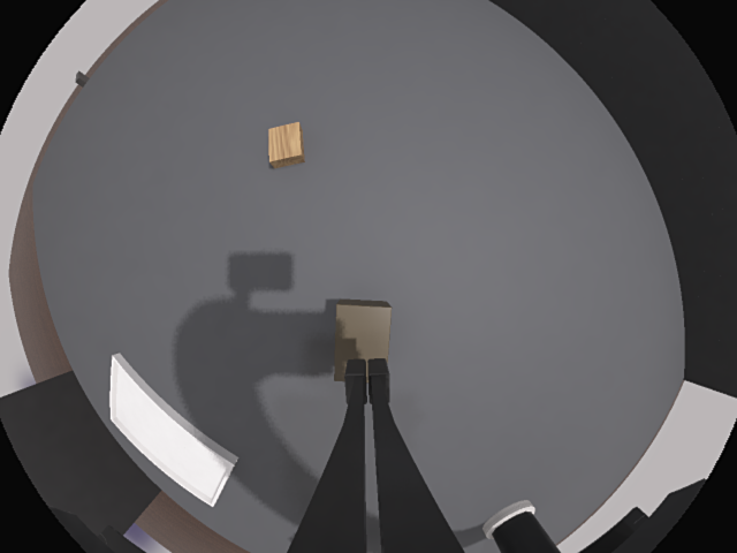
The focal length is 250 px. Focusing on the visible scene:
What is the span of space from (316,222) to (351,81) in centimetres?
15.5

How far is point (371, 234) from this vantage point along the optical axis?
0.644ft

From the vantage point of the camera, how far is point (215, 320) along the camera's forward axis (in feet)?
0.632

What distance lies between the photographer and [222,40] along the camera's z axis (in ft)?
0.598

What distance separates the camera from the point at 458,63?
195 millimetres

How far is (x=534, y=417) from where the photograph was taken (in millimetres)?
207

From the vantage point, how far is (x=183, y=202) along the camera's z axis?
0.619 ft

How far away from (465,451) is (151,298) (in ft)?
1.232

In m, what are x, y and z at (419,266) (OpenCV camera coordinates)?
(0.042, -0.008, 0.198)

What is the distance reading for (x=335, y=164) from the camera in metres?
0.194

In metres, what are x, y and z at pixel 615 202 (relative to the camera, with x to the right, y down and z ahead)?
(0.346, -0.104, 0.207)

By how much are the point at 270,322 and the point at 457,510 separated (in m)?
0.346

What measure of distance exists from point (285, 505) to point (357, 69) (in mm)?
509

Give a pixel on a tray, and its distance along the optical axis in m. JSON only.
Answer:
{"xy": [167, 436], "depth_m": 0.189}

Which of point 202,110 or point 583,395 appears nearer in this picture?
point 202,110

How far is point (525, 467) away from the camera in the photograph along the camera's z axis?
21.0cm

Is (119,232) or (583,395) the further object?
(583,395)

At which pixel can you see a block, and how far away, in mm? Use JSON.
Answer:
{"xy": [361, 333], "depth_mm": 164}
